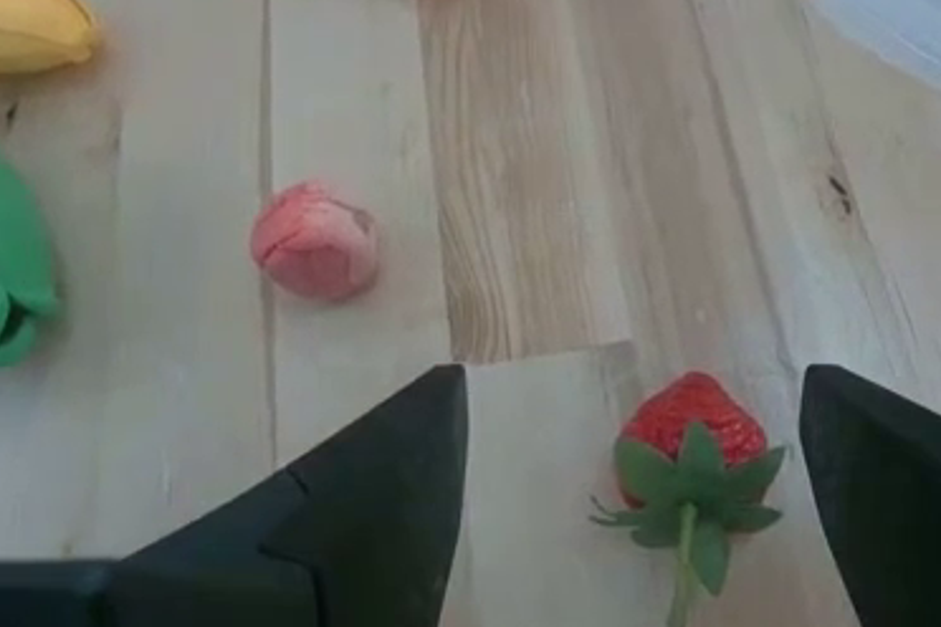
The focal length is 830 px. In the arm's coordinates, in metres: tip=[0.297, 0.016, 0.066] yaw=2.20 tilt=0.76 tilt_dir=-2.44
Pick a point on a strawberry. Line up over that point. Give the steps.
Strawberry: pixel (694, 456)
Where the gripper would land: (636, 463)
Error right in the image ≈ 0.011 m
Error up in the image ≈ 0.002 m
Image right, in the arm's axes = (cos(yaw), sin(yaw)) = (cos(2.20), sin(2.20)) = (-0.589, 0.808)
Image up, in the arm's axes = (-sin(yaw), cos(yaw)) = (-0.808, -0.589)
Move = error right × image right + error up × image up = 0.011 × (-0.589, 0.808) + 0.002 × (-0.808, -0.589) = (-0.008, 0.008) m
Goal = tip + move = (0.297, 0.016) + (-0.008, 0.008) = (0.289, 0.024) m
Distance to move = √((-0.008)² + 0.008²) = 0.011 m
Lined up before the move (within 0.02 m)? 0.011 < 0.02, so yes
